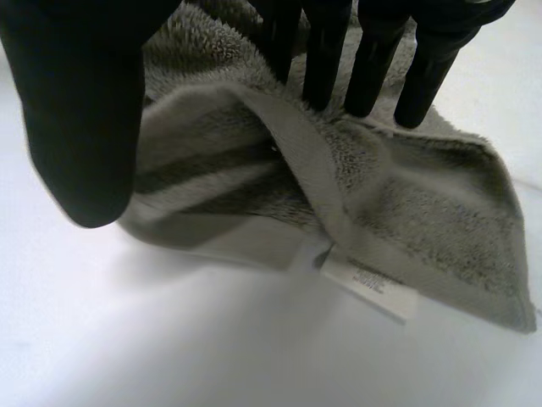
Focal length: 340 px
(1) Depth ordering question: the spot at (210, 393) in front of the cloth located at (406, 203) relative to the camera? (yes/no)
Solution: Yes.
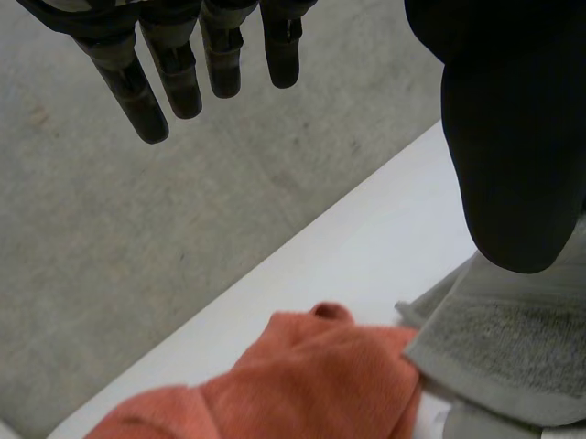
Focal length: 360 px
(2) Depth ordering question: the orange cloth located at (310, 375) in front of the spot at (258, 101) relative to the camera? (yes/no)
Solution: Yes.
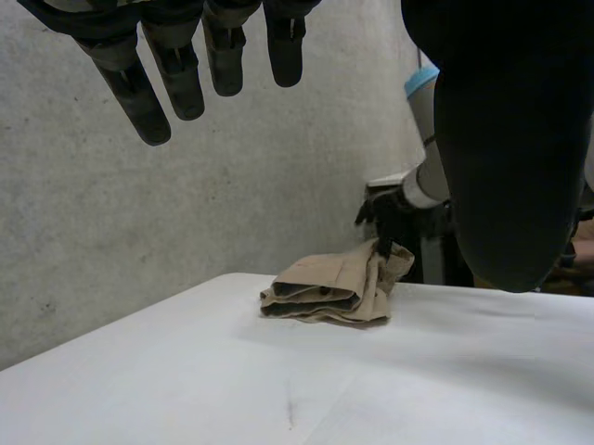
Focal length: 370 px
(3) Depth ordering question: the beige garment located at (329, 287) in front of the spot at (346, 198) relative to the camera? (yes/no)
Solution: Yes.
